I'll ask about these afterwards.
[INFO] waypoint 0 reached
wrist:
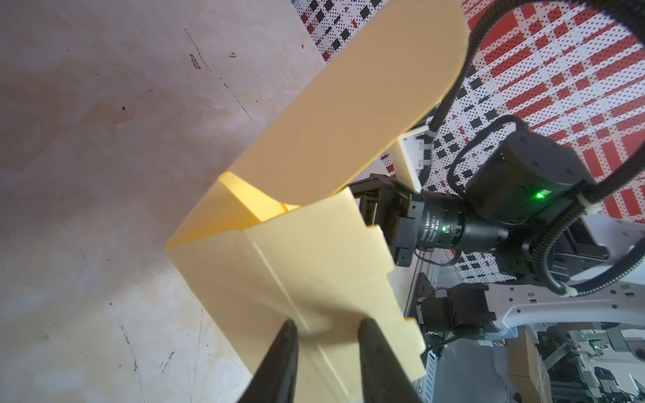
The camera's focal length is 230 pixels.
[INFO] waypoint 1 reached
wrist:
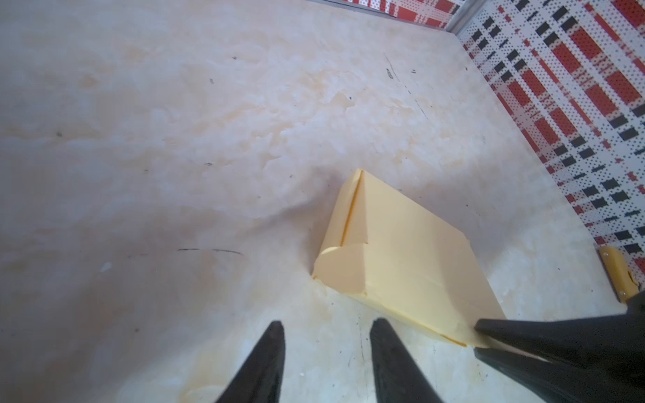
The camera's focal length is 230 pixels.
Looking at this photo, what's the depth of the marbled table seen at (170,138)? 21.2 cm.
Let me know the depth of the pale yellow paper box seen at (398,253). 16.4 cm.
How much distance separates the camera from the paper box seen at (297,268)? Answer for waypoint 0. 8.7 cm.
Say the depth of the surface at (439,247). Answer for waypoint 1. 20.4 cm.
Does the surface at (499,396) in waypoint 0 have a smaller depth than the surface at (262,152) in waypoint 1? No.
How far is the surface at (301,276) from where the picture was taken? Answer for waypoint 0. 8.8 cm.
